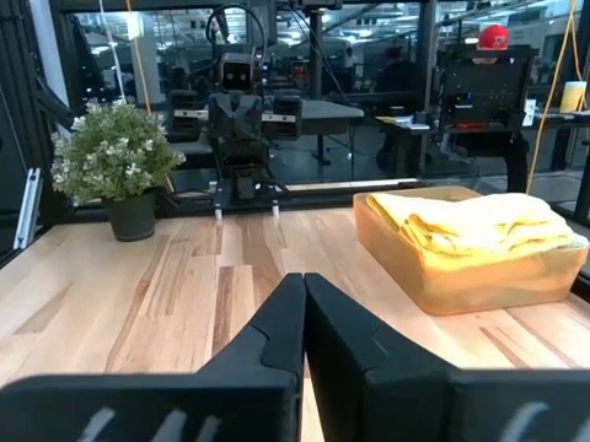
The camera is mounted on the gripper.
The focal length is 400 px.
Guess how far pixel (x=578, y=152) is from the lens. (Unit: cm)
about 360.6 cm

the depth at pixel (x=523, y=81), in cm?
about 226.8 cm

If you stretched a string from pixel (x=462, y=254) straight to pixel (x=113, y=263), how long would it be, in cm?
about 44.0 cm

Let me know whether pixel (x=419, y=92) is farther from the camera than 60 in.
yes

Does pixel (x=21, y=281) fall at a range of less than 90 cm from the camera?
yes

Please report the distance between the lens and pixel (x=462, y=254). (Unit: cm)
about 40.3 cm

